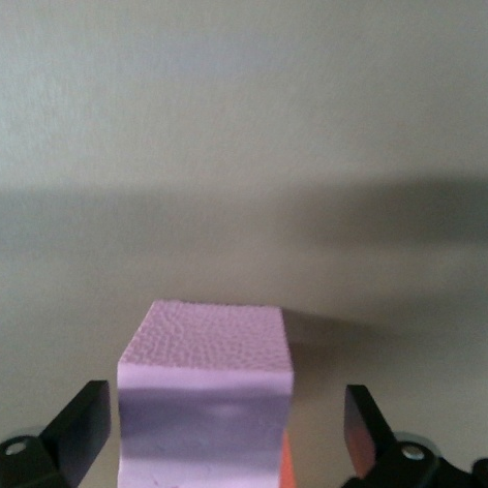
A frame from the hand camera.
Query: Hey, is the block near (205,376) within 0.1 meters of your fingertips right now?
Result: yes
